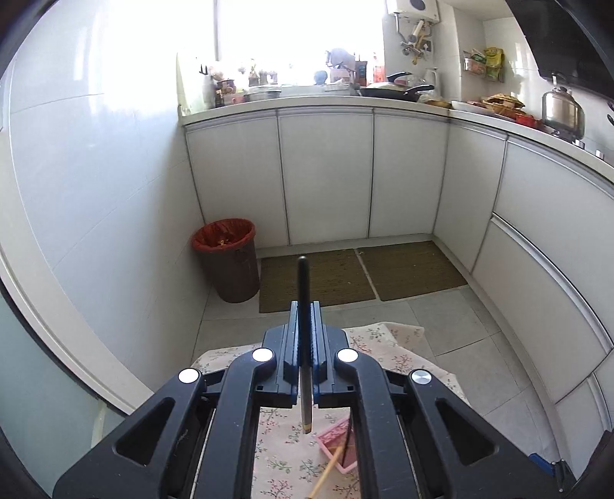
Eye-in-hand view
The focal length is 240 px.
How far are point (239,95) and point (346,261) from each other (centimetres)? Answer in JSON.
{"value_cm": 113.2}
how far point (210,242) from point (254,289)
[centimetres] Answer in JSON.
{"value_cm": 28.4}
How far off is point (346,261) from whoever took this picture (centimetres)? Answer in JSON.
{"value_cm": 119.2}
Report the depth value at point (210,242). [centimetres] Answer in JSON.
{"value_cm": 96.5}
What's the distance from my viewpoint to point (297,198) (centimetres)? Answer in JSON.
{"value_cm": 104.4}
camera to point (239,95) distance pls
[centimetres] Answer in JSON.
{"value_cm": 112.4}
